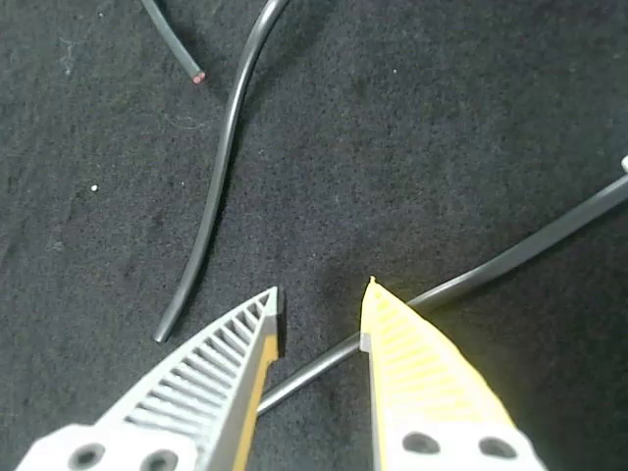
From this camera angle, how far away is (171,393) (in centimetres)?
8.7

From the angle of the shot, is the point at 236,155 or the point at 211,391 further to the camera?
the point at 236,155

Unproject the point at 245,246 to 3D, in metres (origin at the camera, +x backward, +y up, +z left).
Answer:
(-0.144, -0.006, 0.018)

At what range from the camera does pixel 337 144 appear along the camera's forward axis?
0.444 feet

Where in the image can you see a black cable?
(471, 276)

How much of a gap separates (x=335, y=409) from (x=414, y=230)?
2.30 inches

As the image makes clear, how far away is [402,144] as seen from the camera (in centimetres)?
12.9

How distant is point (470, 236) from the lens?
123mm

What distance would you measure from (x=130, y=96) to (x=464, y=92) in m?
0.111

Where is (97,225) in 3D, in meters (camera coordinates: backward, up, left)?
(-0.162, 0.002, 0.074)

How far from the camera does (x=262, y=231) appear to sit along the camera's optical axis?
14.2cm

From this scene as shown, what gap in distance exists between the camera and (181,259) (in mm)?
152

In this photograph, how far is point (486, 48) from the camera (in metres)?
0.123

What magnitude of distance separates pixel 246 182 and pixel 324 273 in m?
0.039

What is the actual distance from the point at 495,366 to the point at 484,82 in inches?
3.03

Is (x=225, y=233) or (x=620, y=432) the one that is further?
(x=225, y=233)

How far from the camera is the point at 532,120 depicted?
0.119 meters

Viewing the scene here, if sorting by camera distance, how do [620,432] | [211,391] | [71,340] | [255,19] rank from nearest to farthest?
[211,391]
[620,432]
[255,19]
[71,340]
